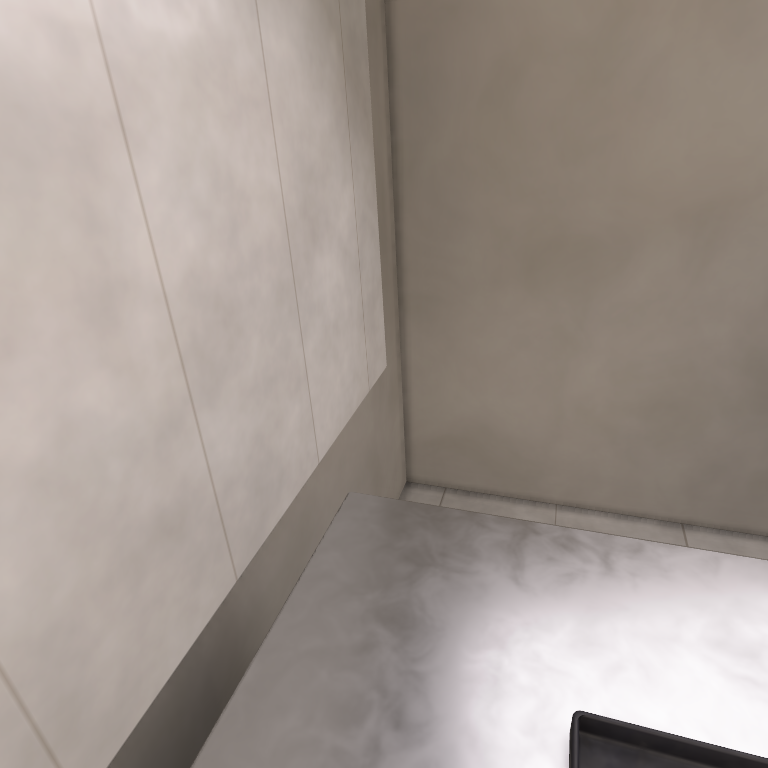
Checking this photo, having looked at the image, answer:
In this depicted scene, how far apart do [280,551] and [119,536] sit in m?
0.714

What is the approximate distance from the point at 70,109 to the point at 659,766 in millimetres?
841

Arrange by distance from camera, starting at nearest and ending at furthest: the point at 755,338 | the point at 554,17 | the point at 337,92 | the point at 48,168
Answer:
1. the point at 48,168
2. the point at 337,92
3. the point at 554,17
4. the point at 755,338

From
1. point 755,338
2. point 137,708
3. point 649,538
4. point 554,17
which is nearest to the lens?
point 137,708

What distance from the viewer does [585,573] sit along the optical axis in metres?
0.790

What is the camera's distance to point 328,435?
3.568 feet

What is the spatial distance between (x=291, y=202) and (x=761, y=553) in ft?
6.519

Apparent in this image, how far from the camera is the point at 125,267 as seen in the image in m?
0.542

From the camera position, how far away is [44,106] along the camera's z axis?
44.4 cm

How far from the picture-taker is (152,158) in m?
0.563

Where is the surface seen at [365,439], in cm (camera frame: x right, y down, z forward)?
(-6.0, 18.0, 175.4)

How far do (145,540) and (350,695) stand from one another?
30.3cm

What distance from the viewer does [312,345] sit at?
3.203ft

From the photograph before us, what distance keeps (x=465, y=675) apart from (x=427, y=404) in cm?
149.1

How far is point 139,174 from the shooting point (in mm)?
548

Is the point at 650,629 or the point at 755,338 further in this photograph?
the point at 755,338

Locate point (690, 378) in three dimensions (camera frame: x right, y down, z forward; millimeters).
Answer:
(1000, -18, 1770)

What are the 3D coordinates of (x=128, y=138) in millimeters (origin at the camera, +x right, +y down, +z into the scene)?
(-250, -240, 530)

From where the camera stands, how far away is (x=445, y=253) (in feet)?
5.996

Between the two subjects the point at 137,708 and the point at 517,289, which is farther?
the point at 517,289

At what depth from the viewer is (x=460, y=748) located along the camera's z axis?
58.8 cm

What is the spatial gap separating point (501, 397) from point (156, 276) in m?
1.591
